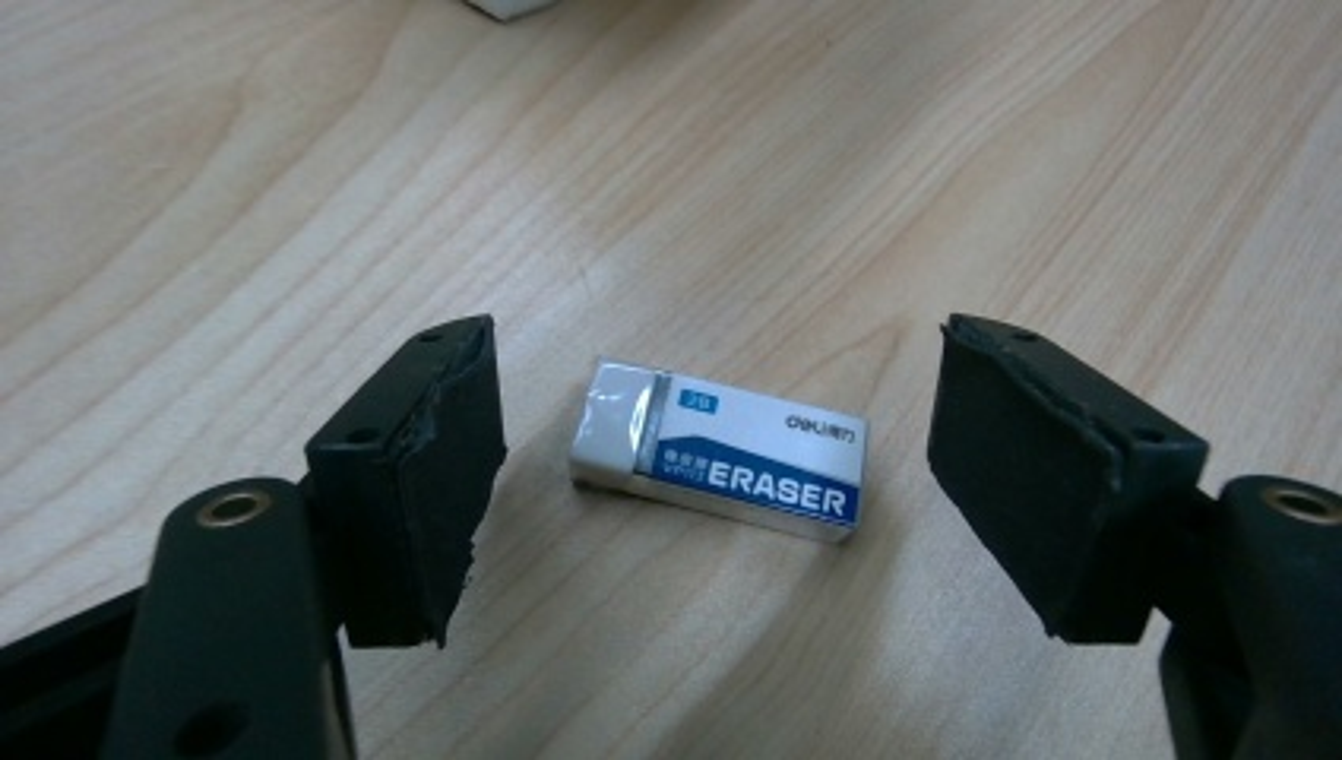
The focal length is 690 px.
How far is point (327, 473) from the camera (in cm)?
6.7
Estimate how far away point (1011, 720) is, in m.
0.099
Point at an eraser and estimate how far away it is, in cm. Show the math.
Location: (710, 448)
Opposite edges: (583, 415), (859, 484)
Size in pixels = sqrt((859 - 583)**2 + (484 - 415)**2) = 284 px
True size ~ 4.2 cm
Distance = focal length * true size / size in pixels = 690 * 4.2 / 284 = 10.2 cm
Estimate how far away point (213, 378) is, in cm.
11.1
